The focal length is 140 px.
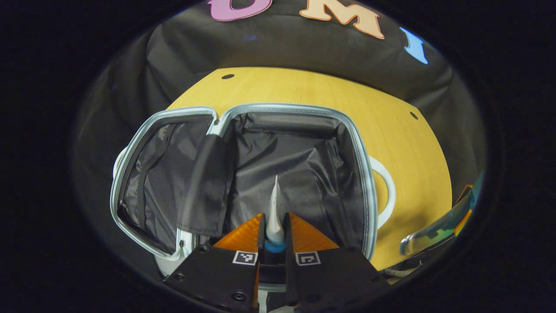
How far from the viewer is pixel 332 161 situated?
0.767 ft

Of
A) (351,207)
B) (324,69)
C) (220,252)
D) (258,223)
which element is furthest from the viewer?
(324,69)

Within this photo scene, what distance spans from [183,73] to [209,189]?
2.547 feet

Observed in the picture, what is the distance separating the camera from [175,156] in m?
0.212

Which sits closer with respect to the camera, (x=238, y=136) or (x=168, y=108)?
(x=238, y=136)

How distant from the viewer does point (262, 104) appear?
0.220 m

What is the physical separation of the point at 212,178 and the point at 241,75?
1.626ft

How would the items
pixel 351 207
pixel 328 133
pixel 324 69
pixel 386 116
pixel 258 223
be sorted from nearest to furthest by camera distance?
pixel 258 223 < pixel 351 207 < pixel 328 133 < pixel 386 116 < pixel 324 69

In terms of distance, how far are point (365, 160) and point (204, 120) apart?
0.969ft

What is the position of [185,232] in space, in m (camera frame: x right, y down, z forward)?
(-0.110, 0.099, 0.115)

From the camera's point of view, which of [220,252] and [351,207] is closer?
[220,252]

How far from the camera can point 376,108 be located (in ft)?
1.203

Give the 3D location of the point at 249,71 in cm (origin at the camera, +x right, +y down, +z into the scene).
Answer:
(-11.8, -42.0, 46.8)

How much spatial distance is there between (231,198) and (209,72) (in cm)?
70.7

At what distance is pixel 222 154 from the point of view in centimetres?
19.9

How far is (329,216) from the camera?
184 mm

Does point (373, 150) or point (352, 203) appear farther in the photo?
point (373, 150)

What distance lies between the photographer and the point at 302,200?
0.203 metres

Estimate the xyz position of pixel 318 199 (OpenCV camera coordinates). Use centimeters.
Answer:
(6.4, 7.1, 20.4)

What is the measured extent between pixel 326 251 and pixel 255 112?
23.7 cm

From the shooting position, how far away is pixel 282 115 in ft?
0.750

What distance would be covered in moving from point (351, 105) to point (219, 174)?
41.2cm

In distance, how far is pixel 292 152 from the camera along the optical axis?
24.7cm
